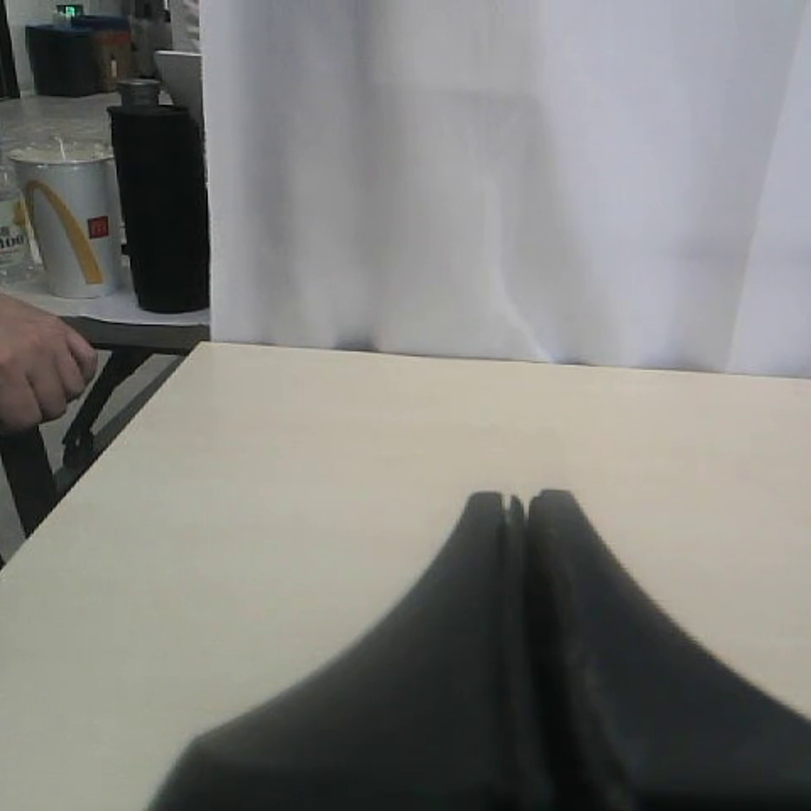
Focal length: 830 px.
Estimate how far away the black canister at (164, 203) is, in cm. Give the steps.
Actual size: about 20.0 cm
Endpoints: (153, 107), (177, 312)
Apparent size = sqrt((177 - 153)^2 + (312 - 107)^2) = 206 px
Depth = focal length * actual size / apparent size = 830 * 20.0 / 206 = 80.6 cm
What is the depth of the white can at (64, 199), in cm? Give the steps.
Actual size: about 15.4 cm
Endpoints: (59, 145), (75, 297)
Apparent size = sqrt((75 - 59)^2 + (297 - 145)^2) = 153 px
Depth = focal length * actual size / apparent size = 830 * 15.4 / 153 = 83.5 cm
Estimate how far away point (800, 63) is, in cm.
59.1
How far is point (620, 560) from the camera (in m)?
0.46
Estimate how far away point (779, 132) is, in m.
0.61
